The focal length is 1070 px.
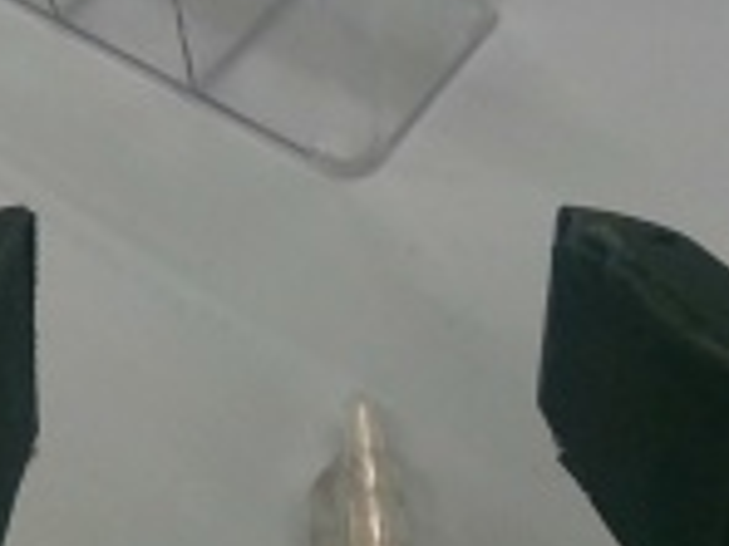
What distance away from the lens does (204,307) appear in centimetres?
20.2

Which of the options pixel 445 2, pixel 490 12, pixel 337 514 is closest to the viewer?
pixel 337 514

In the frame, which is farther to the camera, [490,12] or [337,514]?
[490,12]

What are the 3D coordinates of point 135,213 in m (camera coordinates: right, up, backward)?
(-0.047, 0.012, -0.214)

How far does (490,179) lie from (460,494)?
0.065m

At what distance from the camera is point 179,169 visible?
220mm

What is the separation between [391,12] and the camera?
185 mm

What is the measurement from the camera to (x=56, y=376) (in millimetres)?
195

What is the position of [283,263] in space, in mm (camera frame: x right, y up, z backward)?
(-16, 2, -208)

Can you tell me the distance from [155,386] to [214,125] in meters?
0.061

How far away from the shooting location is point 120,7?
21.7 centimetres

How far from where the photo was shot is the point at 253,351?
0.198m

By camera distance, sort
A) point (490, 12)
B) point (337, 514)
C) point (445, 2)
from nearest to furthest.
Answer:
point (337, 514) → point (445, 2) → point (490, 12)

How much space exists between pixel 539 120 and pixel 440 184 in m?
0.026

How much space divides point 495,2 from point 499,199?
1.86 inches

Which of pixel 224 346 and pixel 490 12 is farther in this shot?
pixel 490 12

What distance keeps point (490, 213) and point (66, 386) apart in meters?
0.087

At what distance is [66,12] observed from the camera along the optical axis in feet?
0.766

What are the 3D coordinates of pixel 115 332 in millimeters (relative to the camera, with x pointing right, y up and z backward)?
(-47, -11, -200)

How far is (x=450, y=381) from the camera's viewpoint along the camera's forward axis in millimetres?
195

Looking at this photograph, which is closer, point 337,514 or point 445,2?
point 337,514

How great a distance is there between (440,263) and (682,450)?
0.126m

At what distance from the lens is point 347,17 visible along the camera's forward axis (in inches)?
7.04
